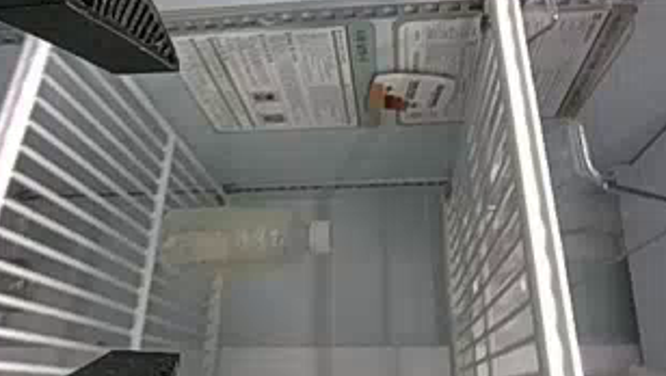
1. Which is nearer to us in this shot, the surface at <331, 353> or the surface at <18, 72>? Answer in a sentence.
Between the surface at <331, 353> and the surface at <18, 72>, the one that comes first in depth is the surface at <18, 72>.
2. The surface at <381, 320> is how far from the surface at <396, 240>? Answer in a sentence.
The distance separating the surface at <396, 240> and the surface at <381, 320> is roughly 9.9 cm.
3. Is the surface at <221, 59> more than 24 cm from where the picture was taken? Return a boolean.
True
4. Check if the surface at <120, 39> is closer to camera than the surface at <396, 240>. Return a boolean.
True
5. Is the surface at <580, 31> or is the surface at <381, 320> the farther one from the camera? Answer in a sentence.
Between the surface at <580, 31> and the surface at <381, 320>, the one lying at greater depth is the surface at <381, 320>.
